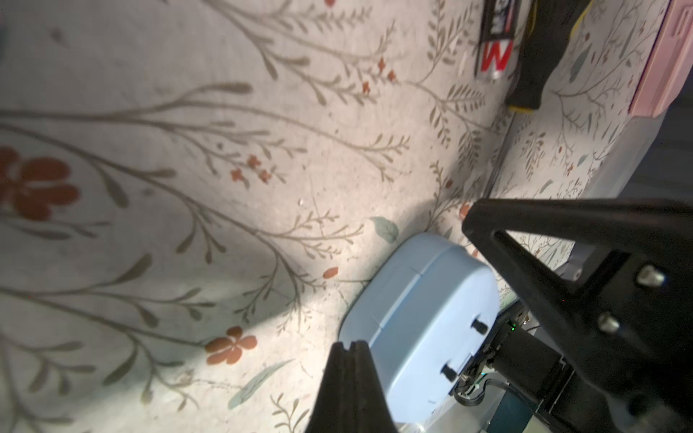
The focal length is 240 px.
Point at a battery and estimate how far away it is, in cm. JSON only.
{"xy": [499, 55], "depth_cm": 10.8}
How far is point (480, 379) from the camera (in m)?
0.306
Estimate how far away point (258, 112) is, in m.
0.069
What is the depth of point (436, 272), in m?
0.114
